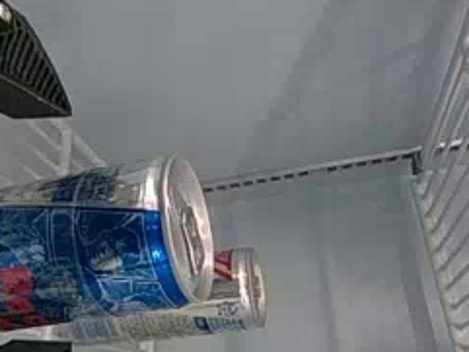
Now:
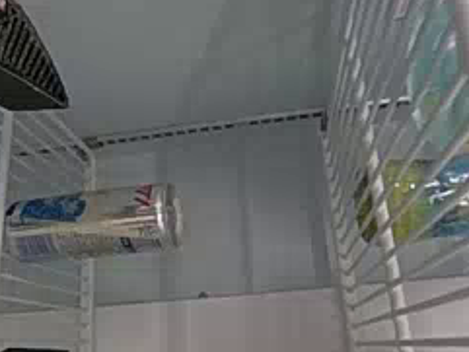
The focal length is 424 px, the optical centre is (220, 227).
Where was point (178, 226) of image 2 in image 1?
[261, 300]
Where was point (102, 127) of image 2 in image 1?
hidden
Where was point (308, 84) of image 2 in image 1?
[401, 122]
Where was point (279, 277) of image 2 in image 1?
[372, 350]
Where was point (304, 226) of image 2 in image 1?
[399, 287]
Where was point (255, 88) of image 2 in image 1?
[338, 130]
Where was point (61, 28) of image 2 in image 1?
[122, 74]
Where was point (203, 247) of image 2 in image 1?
[278, 314]
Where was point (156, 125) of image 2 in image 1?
[221, 176]
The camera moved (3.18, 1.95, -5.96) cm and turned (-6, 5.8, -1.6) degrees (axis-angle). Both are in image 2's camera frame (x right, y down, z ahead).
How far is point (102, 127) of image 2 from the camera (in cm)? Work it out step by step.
Match in image 1: hidden, so can't triangulate
Depth by eye ≈ 47.4 cm
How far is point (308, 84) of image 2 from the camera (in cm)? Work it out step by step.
Match in image 1: (401, 122)
Lens distortion: small
With the camera's turn undone = (401, 122) rotated by (6, -5.8, 1.6) degrees = (360, 83)
Disparity in x = 360 − 308 = 52 px
Pixels from centre = 360 − 220 = 140 px
Depth = (focal length × move right − pixels from centre × move ahead) ÷ disparity = (424 × 3.18 − 140 × (-5.96)) ÷ 52 = (1348.32 − (-834.4)) ÷ 52 = 2182.72 ÷ 52 = 42.0 cm
